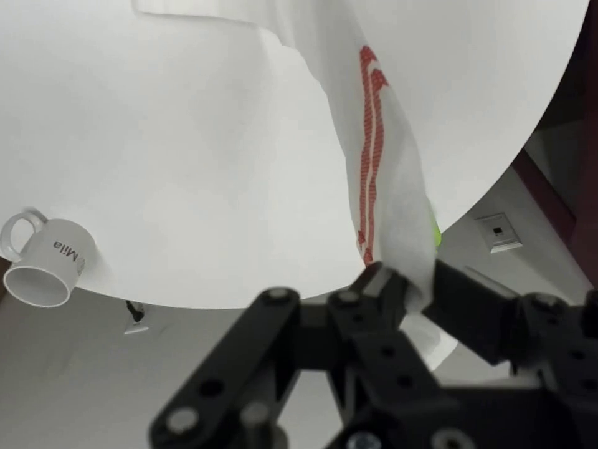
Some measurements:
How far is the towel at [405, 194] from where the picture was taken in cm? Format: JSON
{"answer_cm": 15.8}
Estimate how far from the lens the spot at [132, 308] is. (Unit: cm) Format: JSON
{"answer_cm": 126.9}
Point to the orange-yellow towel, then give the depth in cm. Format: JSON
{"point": null, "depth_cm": null}
